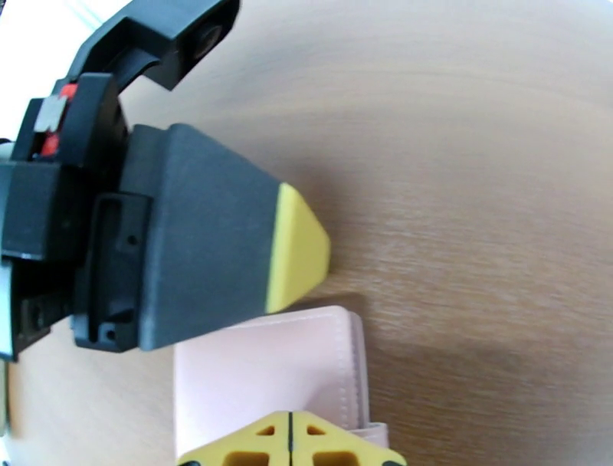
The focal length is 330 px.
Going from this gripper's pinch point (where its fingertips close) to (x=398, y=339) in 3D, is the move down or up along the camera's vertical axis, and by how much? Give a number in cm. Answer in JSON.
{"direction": "up", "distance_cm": 1.9}

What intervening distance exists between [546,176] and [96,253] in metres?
0.161

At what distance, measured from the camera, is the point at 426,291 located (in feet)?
0.356

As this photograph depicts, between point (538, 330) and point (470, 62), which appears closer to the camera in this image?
point (538, 330)

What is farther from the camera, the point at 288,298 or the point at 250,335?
the point at 250,335

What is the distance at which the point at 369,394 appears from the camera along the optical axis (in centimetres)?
10.3

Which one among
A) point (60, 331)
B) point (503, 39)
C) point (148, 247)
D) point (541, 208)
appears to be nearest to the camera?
point (148, 247)

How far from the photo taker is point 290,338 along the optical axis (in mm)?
112

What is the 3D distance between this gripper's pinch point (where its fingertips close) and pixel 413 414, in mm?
36

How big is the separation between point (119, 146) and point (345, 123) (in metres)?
0.110

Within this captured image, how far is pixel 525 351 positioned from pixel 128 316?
0.402 ft

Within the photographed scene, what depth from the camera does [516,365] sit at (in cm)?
8.6

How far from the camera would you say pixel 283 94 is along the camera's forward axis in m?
0.176

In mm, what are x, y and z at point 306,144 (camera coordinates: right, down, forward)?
(2, -54, 154)

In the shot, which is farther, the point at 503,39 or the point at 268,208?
the point at 503,39

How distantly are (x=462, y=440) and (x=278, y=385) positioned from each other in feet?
0.225

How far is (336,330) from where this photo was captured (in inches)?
4.23

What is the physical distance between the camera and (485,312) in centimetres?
9.7

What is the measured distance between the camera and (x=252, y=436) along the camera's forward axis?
0.072 m

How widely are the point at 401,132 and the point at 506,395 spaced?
11.8 cm

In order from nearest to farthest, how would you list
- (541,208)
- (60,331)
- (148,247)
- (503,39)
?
1. (148,247)
2. (541,208)
3. (503,39)
4. (60,331)

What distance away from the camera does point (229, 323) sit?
0.078 m

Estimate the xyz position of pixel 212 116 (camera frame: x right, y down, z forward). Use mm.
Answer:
(-60, -92, 197)

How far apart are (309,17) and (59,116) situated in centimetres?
23.6

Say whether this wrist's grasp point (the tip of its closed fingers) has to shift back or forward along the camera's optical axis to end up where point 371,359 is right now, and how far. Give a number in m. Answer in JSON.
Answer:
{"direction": "forward", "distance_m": 0.018}

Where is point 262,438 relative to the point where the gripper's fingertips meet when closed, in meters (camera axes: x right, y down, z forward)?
(-0.012, -0.003, -0.018)

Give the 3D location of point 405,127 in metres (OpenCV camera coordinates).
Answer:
(0.048, -0.059, 0.135)
